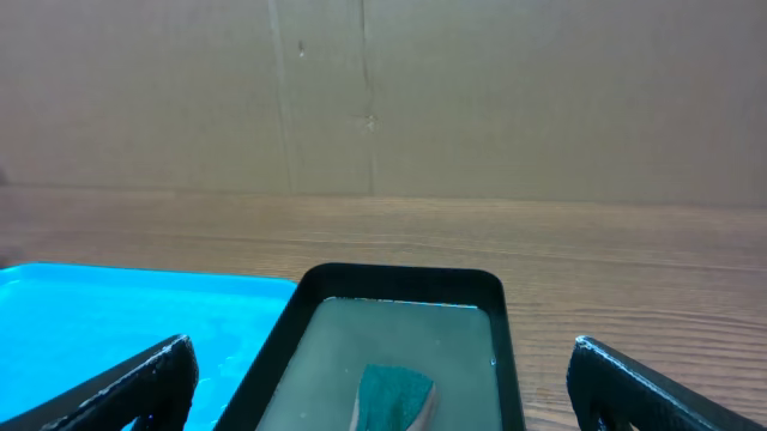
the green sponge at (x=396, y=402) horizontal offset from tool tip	Right by 1.0 centimetres
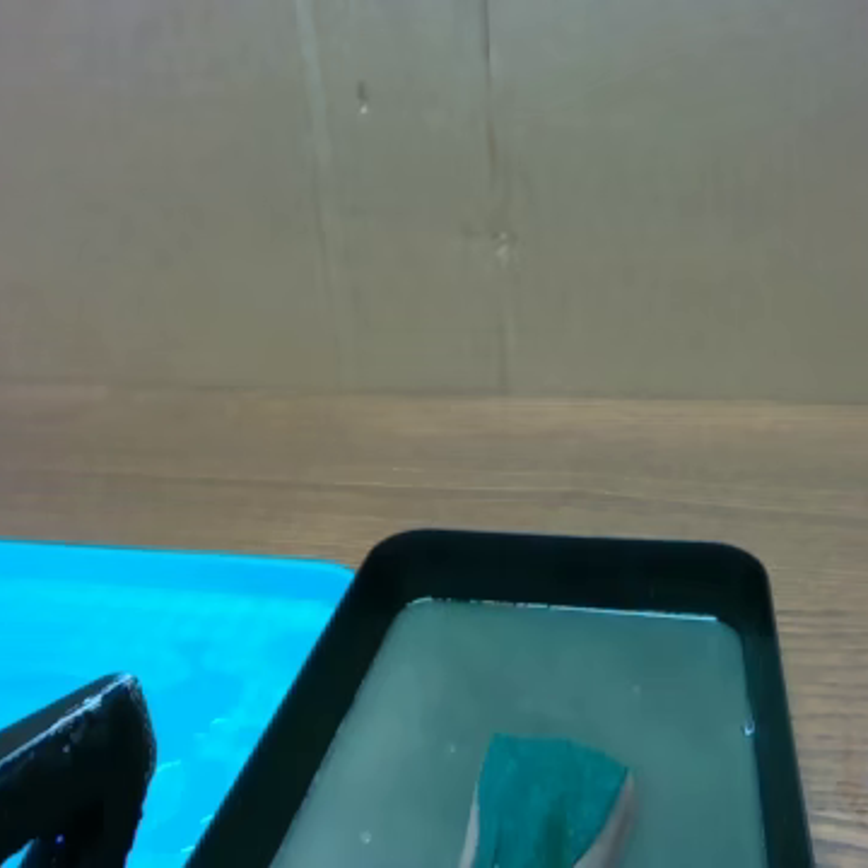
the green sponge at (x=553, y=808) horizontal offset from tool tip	Right by 1.0 centimetres
